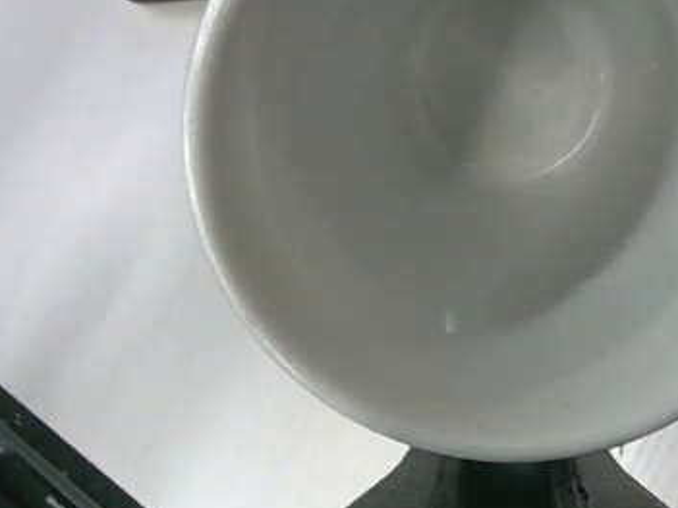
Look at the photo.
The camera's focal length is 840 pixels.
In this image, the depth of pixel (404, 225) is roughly twelve centimetres.
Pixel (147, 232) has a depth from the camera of forty-two centimetres.
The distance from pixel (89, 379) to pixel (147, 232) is seven centimetres.
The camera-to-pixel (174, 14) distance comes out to forty-five centimetres.
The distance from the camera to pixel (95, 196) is forty-four centimetres.
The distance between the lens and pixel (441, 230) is twelve centimetres.
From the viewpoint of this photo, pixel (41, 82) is forty-eight centimetres away.
